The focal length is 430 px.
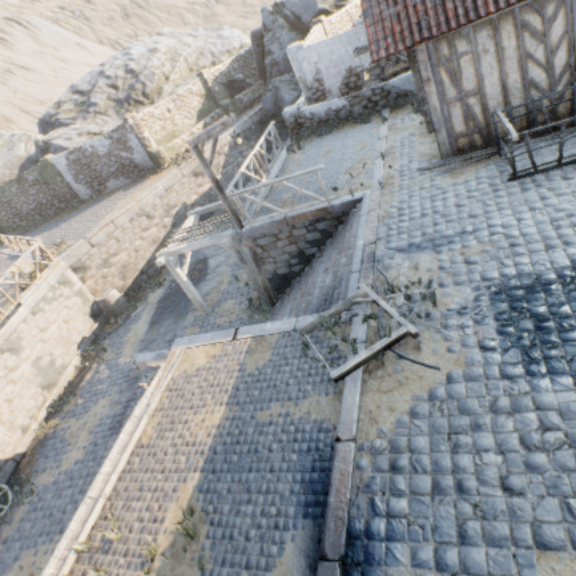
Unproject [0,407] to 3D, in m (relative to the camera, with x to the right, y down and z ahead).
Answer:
(-9.52, 3.93, 14.39)

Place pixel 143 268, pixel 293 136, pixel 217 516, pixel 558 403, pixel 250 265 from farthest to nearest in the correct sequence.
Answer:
pixel 143 268 > pixel 293 136 > pixel 250 265 > pixel 217 516 > pixel 558 403

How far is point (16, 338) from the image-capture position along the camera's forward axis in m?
15.6

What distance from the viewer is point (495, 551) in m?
4.29

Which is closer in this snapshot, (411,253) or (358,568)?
(358,568)

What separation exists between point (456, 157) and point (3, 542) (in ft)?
51.7

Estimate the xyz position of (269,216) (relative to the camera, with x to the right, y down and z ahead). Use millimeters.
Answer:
(-534, -2119, 12289)

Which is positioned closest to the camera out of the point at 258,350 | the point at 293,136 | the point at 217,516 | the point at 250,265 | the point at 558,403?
the point at 558,403

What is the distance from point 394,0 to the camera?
928 cm

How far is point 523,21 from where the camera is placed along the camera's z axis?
844cm

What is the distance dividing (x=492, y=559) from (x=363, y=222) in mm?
7209

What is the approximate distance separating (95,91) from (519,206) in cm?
3230

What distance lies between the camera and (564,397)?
16.7 feet

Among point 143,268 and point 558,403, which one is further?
point 143,268

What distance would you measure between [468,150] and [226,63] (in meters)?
22.1

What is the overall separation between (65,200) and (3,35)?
69.5m

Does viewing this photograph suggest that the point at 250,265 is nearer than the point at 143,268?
Yes

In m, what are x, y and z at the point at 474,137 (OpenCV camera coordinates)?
(4.54, -3.68, 10.17)

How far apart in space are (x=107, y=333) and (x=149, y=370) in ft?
15.9

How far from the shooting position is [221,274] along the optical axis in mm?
18547

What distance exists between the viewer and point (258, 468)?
20.4ft

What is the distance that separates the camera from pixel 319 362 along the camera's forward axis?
23.9 feet

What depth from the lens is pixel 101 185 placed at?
84.1 ft
